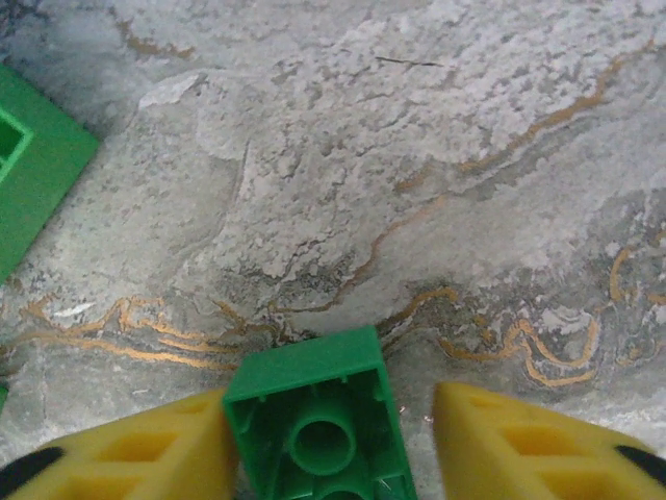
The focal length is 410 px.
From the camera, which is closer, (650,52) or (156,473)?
(156,473)

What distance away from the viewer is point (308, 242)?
0.312ft

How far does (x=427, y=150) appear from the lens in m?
0.090

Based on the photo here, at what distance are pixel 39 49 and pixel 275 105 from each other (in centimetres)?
5.4

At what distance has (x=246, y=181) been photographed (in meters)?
0.093

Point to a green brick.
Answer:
(317, 427)

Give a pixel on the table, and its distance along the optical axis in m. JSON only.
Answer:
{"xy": [416, 156], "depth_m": 0.091}

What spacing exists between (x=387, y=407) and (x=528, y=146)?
0.064 meters

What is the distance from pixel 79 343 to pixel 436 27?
112 millimetres

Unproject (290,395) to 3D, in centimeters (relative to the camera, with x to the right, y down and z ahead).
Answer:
(-1.0, 3.2, 8.9)

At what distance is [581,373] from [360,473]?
6.0cm

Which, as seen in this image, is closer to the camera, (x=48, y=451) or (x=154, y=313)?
(x=48, y=451)

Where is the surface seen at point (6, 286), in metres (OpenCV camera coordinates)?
(-0.081, 0.009, 0.099)

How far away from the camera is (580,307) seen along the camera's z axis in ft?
0.315

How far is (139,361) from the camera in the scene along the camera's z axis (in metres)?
0.102

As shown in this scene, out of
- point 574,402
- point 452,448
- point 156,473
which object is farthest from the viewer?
point 574,402

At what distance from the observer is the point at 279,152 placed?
91mm

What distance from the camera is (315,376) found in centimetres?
7.8

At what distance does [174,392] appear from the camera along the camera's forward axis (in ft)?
0.337
